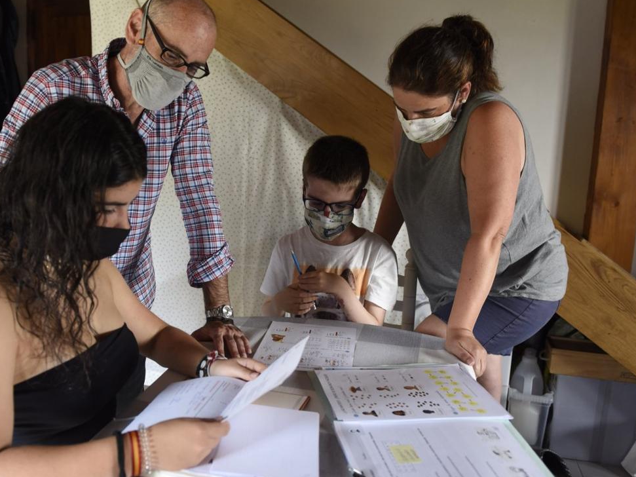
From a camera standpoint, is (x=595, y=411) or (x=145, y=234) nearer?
(x=145, y=234)

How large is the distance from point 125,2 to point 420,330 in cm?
164

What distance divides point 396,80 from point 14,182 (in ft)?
2.88

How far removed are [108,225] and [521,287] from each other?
1069 millimetres

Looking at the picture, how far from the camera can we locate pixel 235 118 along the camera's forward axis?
2.24m

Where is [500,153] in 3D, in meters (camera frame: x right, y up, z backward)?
(0.39, 0.18, -1.24)

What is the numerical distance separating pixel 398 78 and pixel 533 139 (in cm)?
130

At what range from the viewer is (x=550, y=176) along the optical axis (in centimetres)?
246

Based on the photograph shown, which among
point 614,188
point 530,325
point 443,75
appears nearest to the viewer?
point 443,75

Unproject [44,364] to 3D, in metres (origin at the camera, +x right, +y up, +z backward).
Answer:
(-0.39, -0.18, -0.79)

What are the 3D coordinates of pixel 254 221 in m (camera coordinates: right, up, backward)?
(-0.26, 0.07, -2.33)

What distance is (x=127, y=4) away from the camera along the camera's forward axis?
2145 mm

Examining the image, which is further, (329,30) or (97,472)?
(329,30)

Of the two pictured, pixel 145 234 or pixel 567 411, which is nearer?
pixel 145 234

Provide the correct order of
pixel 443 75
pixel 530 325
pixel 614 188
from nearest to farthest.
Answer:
pixel 443 75
pixel 530 325
pixel 614 188

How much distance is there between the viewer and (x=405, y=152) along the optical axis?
1.59 metres

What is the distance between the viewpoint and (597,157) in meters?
2.28

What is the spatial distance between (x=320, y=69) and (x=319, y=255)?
2.39ft

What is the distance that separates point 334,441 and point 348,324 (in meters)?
0.56

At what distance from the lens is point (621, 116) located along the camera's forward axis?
2.24 meters

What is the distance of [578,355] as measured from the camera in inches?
91.6

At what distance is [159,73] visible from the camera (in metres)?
1.35

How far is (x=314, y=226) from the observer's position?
1.68 meters
